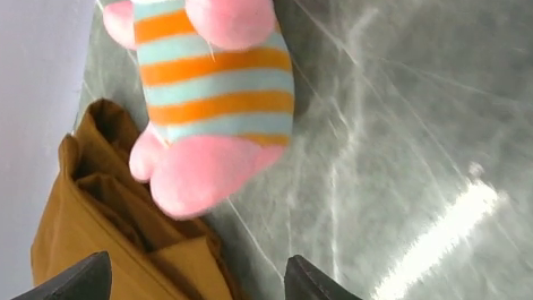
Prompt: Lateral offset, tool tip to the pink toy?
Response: Lining my fingers up with the pink toy takes a sideways move of 0.1 in to the left.

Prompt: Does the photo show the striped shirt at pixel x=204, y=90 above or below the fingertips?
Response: The striped shirt at pixel x=204, y=90 appears above the fingertips in the photo.

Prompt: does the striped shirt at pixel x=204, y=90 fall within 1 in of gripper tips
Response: No.

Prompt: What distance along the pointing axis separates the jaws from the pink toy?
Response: The remaining forward travel before the fingers are even with the pink toy is 2.0 in.

